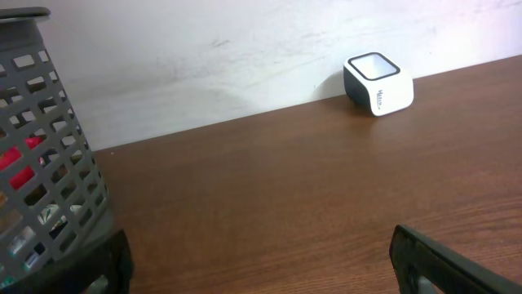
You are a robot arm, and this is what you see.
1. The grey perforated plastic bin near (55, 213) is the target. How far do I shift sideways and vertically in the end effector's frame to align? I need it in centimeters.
22.0 cm left and 11.3 cm down
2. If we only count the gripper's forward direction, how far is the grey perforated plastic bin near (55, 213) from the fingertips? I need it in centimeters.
Approximately 14.8 cm
